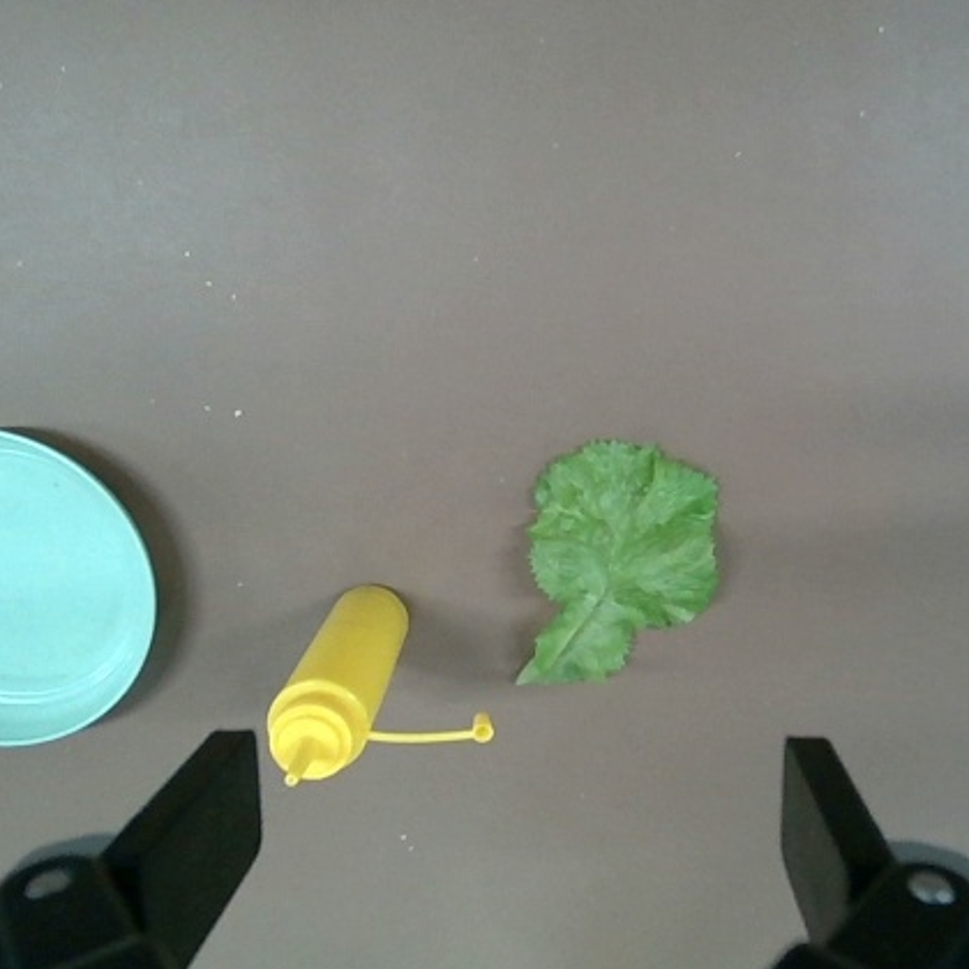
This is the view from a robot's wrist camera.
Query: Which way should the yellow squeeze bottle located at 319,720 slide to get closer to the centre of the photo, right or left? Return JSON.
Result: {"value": "right"}
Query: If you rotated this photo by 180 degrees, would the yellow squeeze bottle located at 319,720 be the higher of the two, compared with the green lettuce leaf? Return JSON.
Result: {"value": "yes"}
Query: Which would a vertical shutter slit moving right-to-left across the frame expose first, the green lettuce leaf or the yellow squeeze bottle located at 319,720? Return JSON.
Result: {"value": "the green lettuce leaf"}
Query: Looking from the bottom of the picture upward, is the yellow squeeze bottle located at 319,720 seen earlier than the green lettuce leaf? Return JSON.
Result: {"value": "yes"}
